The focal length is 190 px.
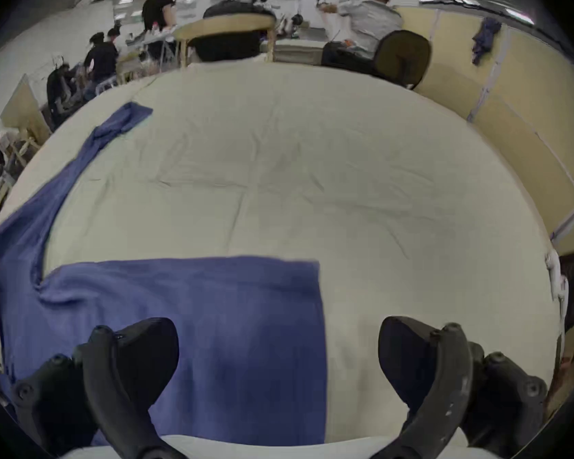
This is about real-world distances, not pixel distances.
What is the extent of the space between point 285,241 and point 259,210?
35 millimetres

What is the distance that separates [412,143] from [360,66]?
1.153 meters

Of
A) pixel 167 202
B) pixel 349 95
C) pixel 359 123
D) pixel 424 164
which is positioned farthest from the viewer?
pixel 349 95

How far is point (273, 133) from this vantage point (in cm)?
21.9

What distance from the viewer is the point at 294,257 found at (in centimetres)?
13.9

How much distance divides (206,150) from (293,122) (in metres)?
0.124

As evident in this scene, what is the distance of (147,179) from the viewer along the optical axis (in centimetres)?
16.7

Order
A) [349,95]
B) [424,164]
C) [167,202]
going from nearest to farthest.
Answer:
1. [167,202]
2. [424,164]
3. [349,95]

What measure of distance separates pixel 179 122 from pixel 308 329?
0.996 ft

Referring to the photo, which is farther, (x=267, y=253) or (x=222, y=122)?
(x=222, y=122)

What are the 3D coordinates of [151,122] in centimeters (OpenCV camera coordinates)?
(-21.9, -17.4, 23.2)

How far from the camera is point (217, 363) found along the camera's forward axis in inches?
3.76

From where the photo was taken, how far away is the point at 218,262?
0.421 ft

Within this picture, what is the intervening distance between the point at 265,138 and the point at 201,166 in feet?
0.270

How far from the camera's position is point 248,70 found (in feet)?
1.301

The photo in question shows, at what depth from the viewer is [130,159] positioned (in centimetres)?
18.3

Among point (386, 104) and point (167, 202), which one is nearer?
point (167, 202)

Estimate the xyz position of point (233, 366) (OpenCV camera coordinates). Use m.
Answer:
(-0.032, 0.084, 0.096)

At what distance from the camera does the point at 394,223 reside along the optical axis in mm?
165

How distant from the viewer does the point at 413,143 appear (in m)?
0.257

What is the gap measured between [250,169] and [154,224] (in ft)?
0.339

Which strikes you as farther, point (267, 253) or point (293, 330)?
point (267, 253)

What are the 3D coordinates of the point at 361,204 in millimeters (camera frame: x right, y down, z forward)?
(70, -23, 172)
